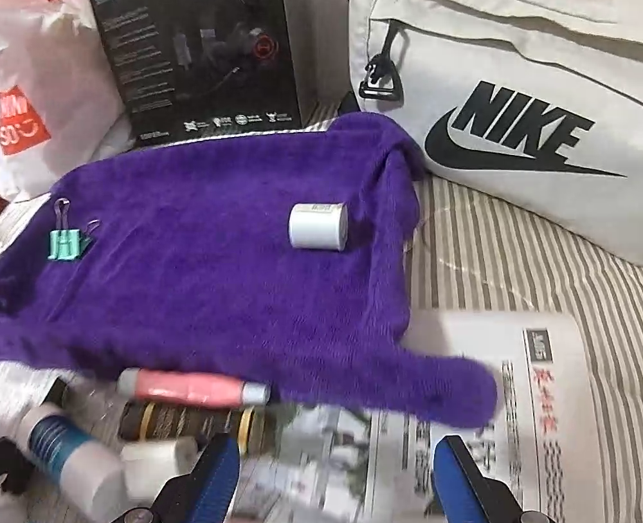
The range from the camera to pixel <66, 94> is 14 in.
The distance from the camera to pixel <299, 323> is 9 in.
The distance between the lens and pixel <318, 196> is 12 in.
